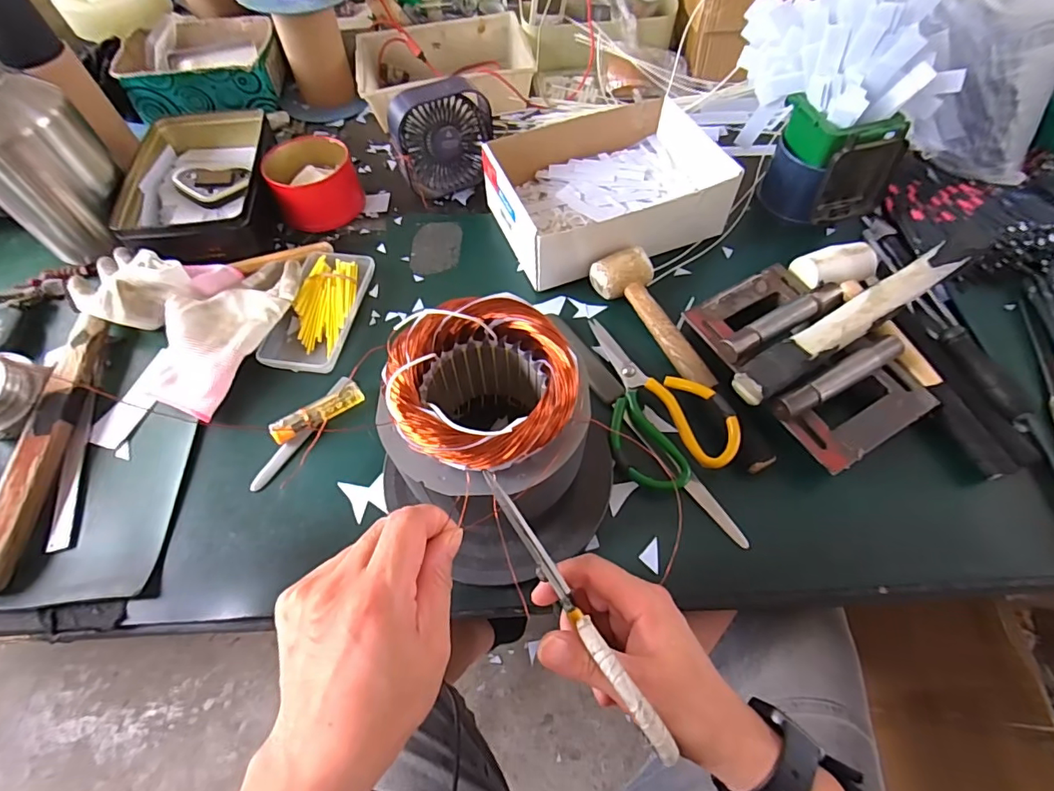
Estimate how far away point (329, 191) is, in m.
0.587
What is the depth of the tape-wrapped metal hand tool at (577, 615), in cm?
28.3
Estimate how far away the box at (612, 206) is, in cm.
57.2
